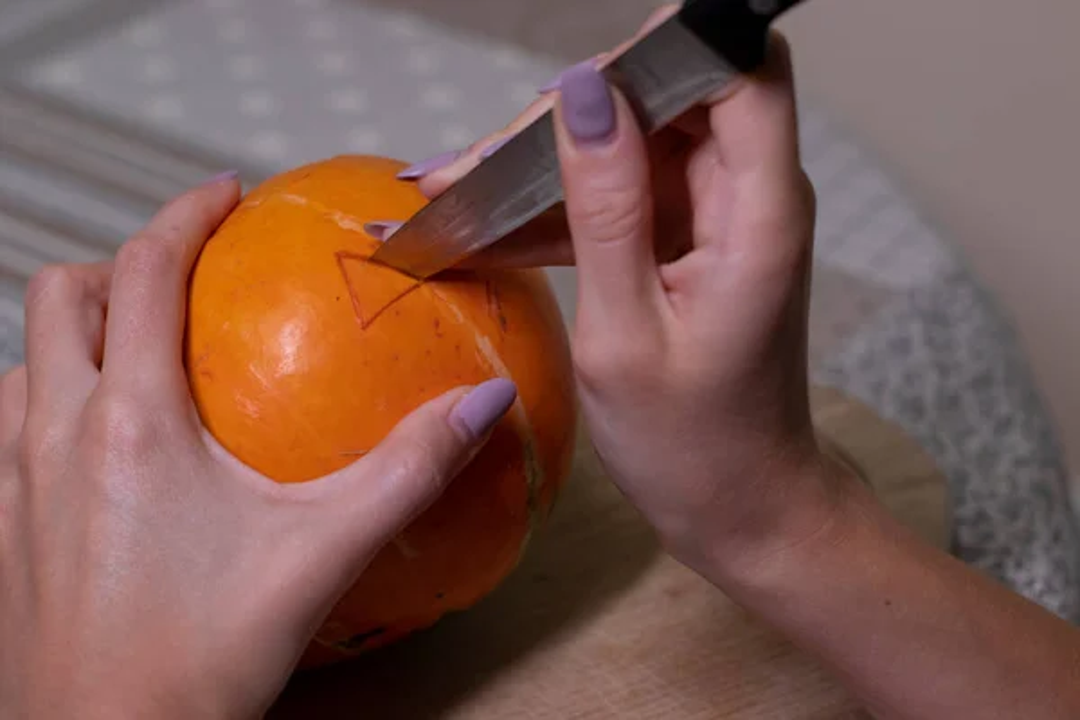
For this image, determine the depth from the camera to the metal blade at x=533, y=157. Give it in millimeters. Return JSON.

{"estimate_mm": 556}

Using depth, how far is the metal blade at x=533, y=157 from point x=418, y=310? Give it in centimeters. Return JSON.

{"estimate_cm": 8.6}

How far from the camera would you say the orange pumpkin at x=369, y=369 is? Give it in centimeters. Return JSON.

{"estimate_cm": 60.7}

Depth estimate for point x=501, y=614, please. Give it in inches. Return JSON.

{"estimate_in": 28.2}

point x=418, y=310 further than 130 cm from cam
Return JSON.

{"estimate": false}

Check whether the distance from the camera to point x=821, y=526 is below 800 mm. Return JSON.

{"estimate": true}

